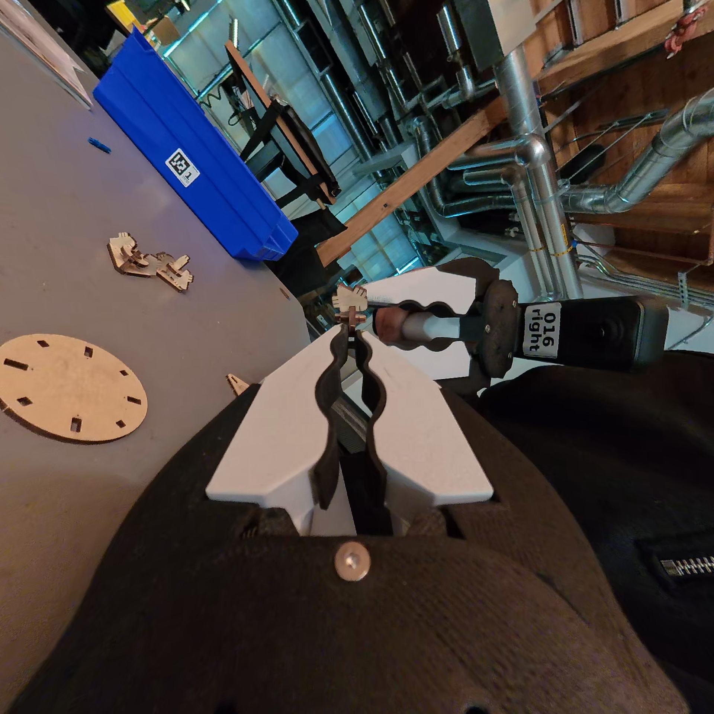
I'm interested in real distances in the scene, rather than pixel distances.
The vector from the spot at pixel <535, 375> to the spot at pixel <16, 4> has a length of 774 mm.
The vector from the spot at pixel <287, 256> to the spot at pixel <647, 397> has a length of 2047 mm.
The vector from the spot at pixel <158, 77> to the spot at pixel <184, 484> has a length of 557 mm.
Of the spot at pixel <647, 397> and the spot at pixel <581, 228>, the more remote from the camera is the spot at pixel <581, 228>.
